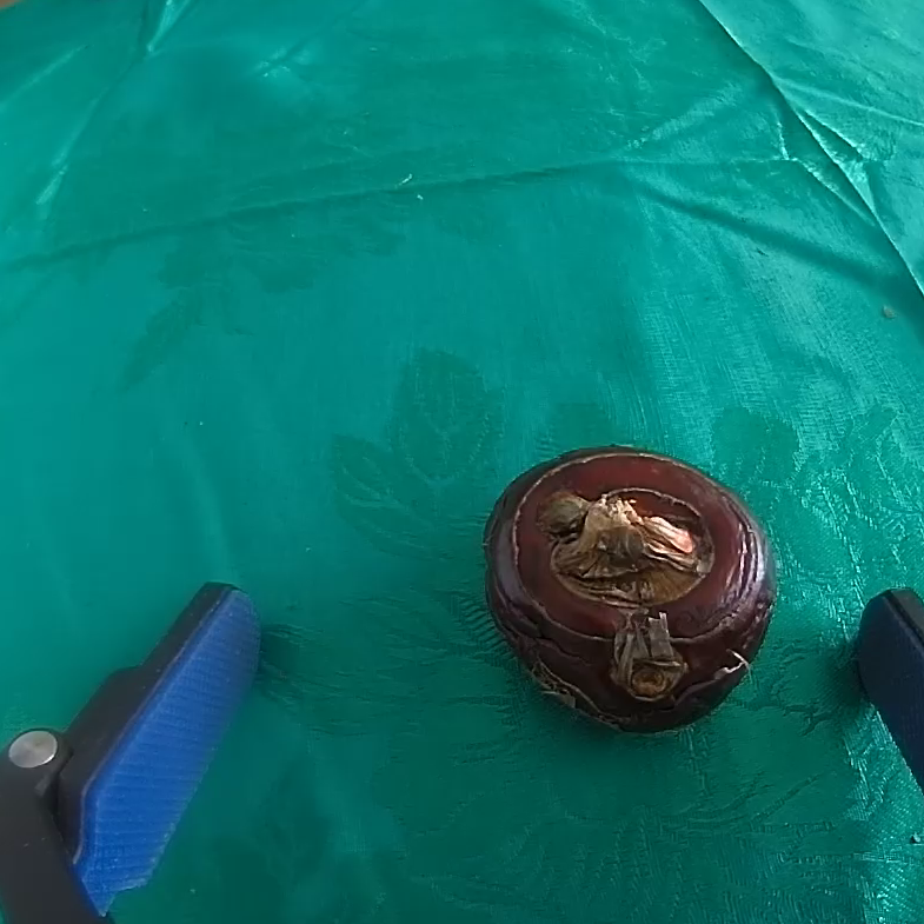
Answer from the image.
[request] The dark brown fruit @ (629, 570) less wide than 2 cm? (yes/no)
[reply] no
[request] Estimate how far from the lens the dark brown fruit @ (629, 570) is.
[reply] Around 9.6 cm.
